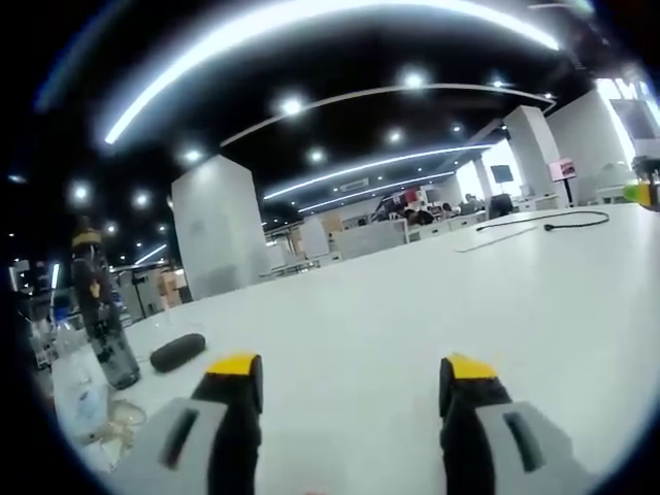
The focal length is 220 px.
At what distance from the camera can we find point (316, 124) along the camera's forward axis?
122.69 inches

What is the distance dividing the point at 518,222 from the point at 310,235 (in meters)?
2.067

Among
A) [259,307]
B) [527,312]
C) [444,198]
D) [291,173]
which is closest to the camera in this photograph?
[527,312]

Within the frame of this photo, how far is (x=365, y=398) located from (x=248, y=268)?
2808mm

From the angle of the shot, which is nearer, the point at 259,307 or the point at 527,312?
the point at 527,312

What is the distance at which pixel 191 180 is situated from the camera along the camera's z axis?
2.321 m

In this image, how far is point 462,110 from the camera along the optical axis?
10.441ft

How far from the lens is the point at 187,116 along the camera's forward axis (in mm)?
1738

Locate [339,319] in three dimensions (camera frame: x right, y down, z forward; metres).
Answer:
(-0.011, 0.093, 0.301)

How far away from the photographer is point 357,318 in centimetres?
28.6

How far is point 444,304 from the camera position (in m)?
0.240

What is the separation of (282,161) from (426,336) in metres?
4.517

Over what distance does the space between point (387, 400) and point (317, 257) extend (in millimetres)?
2252

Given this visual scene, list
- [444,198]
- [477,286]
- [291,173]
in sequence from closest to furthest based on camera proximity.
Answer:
[477,286]
[291,173]
[444,198]

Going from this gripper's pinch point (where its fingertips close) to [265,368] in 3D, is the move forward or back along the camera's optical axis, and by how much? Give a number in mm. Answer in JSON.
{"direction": "forward", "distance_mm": 71}

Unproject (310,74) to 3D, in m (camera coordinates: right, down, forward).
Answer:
(-0.437, -2.146, 1.916)

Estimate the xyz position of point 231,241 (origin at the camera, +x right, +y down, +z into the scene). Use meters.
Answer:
(-1.405, -0.149, 2.371)

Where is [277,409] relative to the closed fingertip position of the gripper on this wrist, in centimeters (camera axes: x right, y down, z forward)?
(-4.9, 6.5, 0.0)

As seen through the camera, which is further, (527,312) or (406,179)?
(406,179)

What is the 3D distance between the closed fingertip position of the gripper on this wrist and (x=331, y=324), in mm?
173

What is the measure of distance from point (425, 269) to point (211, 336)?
0.461 m

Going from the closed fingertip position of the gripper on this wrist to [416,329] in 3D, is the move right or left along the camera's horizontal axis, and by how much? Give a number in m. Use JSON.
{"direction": "right", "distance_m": 0.072}

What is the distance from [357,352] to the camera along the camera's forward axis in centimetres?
19.5

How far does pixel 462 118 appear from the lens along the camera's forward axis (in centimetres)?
345.1

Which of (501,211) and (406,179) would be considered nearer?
(501,211)

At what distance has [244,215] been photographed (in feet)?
9.344

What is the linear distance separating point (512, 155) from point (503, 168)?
2233 mm
